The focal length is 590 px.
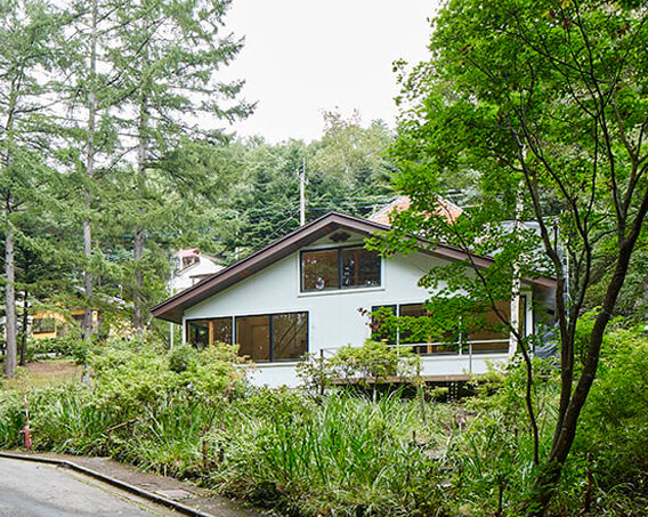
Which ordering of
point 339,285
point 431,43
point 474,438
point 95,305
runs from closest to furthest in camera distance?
point 431,43 < point 474,438 < point 339,285 < point 95,305

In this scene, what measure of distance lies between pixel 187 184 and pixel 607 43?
64.8 feet

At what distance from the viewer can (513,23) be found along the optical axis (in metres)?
4.03

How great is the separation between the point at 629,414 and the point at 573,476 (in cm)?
98

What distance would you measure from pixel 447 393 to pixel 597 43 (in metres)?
10.2

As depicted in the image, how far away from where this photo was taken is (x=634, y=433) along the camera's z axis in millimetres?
4765

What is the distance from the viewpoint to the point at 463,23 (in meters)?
4.10

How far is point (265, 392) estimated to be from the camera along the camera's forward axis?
7214 millimetres

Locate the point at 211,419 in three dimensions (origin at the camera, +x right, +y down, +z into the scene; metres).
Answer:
(-1.56, 2.23, 8.05)

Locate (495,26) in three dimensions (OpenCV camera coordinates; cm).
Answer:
(116, -157, 404)

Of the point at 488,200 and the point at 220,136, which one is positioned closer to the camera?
the point at 488,200

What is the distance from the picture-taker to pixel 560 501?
4.52m

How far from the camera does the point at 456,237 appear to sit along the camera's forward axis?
4.69m

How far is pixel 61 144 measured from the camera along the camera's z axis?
23765mm

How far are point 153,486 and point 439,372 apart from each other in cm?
981

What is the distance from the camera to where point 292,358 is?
17033 millimetres

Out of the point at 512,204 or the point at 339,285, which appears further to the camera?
the point at 339,285

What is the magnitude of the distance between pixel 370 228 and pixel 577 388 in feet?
38.9

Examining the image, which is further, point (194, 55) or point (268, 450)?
point (194, 55)

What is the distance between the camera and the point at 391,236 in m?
4.63

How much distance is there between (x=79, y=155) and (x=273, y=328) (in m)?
10.0

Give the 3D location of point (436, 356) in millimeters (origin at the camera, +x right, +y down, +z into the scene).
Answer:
(2886, 2529, 15244)

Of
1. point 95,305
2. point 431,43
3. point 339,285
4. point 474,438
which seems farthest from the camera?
point 95,305
